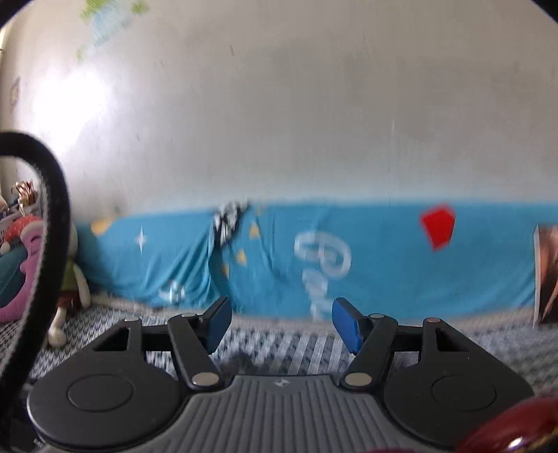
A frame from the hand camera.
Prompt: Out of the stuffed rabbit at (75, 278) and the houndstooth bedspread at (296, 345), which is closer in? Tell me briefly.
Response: The houndstooth bedspread is the nearer one.

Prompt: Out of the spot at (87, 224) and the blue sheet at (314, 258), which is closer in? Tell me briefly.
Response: The blue sheet at (314, 258) is the nearer one.

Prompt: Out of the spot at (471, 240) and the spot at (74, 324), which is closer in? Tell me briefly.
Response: The spot at (471, 240) is the nearer one.

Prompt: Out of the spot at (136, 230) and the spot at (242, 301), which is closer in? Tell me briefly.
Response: The spot at (242, 301) is the nearer one.

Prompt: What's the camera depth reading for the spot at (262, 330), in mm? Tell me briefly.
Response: Maybe 363 mm.

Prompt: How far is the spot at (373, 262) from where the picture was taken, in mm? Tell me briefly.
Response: Approximately 336 mm.

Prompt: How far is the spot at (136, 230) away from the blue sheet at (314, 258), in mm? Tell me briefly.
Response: Roughly 354 mm.

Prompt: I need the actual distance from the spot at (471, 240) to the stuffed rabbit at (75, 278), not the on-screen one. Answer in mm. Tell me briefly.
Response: roughly 770 mm

